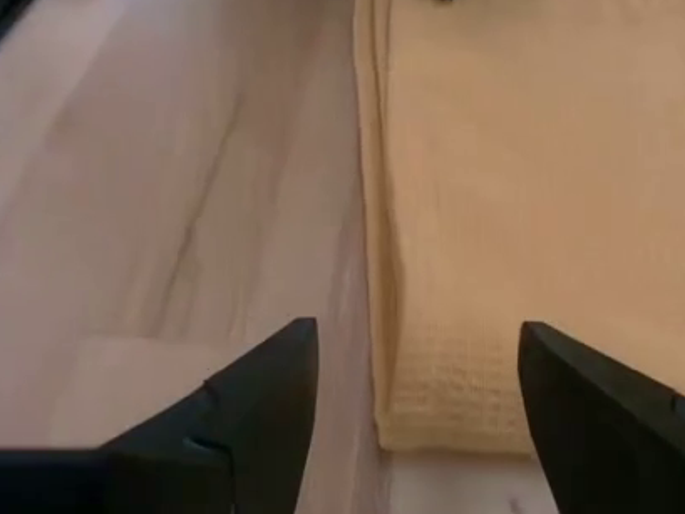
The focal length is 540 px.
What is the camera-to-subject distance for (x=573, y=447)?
0.268 ft

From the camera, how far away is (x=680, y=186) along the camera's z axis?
190 mm

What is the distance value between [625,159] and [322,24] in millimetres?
145

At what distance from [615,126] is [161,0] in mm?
212

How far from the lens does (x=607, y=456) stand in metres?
0.07

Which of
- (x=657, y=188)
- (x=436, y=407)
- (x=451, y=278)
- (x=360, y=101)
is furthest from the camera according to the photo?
(x=360, y=101)

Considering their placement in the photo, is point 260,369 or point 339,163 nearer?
point 260,369

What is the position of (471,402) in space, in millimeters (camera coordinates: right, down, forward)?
(34, 39, 144)

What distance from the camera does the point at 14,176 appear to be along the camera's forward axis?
198 millimetres

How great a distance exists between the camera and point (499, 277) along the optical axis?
16.6 centimetres

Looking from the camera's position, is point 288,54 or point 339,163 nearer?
point 339,163

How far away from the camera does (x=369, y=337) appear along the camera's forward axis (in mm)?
162

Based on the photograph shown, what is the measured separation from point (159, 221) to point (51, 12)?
0.14 metres

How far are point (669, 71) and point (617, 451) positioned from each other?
0.721ft

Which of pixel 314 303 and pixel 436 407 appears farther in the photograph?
pixel 314 303

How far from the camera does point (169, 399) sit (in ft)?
0.50

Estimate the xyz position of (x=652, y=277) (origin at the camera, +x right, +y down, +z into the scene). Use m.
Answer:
(0.099, 0.006, 0.167)

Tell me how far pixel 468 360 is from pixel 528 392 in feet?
0.17

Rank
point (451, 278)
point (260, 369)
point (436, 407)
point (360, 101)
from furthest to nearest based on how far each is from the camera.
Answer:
point (360, 101) > point (451, 278) > point (436, 407) > point (260, 369)

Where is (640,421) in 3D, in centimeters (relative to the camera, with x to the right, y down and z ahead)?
(3.7, 2.0, 6.5)

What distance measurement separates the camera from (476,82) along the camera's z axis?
0.22m

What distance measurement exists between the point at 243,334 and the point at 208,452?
0.11m

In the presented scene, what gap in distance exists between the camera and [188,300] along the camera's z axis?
0.557 feet
